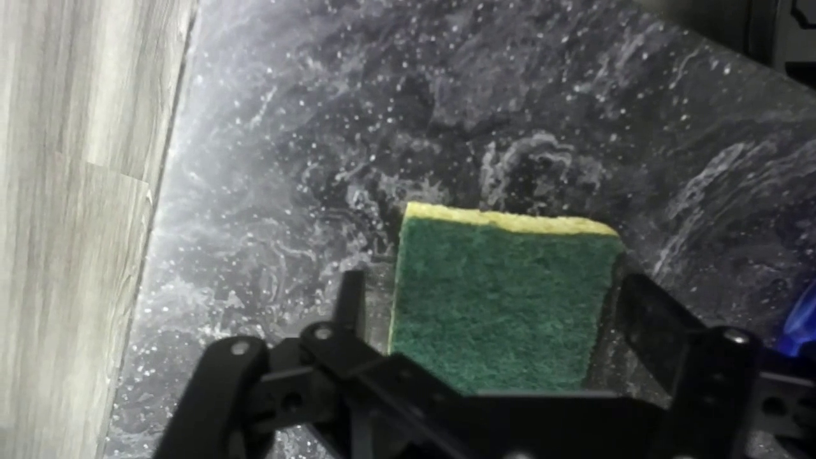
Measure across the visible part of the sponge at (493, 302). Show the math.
True size: about 7.6 cm
Endpoints: (395, 293), (601, 313)
Size in pixels = sqrt((601 - 395)^2 + (313 - 293)^2) = 207 px
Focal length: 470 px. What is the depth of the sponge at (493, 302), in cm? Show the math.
Distance = focal length * true size / size in pixels = 470 * 7.6 / 207 = 17.3 cm
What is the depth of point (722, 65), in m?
0.144
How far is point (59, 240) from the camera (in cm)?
120.1
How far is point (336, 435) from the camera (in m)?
0.110
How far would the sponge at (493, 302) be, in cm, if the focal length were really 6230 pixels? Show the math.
Distance = focal length * true size / size in pixels = 6230 * 7.6 / 207 = 228.7 cm
